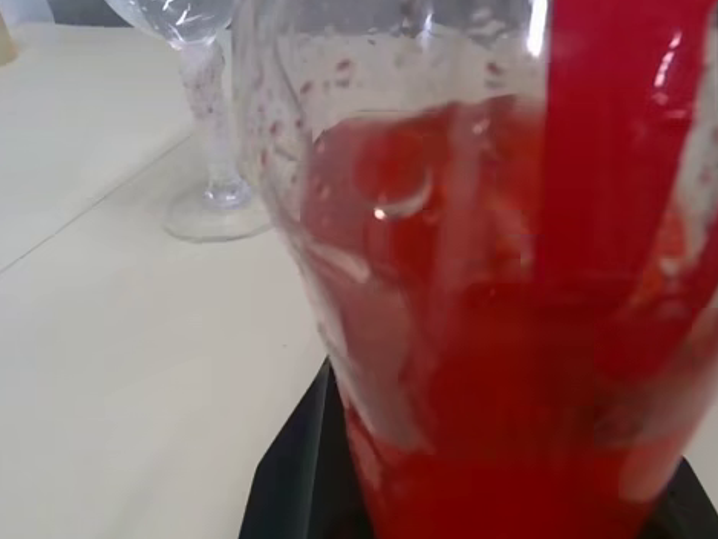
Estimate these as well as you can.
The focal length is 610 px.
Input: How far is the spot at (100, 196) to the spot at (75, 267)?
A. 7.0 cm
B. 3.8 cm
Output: A
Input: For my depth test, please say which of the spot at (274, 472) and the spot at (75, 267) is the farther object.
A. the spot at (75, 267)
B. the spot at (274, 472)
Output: A
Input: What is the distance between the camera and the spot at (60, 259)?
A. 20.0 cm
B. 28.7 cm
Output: B
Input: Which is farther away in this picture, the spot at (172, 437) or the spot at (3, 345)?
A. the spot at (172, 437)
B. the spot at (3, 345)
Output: B
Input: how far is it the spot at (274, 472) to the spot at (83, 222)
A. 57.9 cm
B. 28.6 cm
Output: B
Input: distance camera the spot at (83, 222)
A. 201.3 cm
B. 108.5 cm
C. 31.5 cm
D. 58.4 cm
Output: C
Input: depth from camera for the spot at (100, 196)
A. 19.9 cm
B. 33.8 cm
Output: B
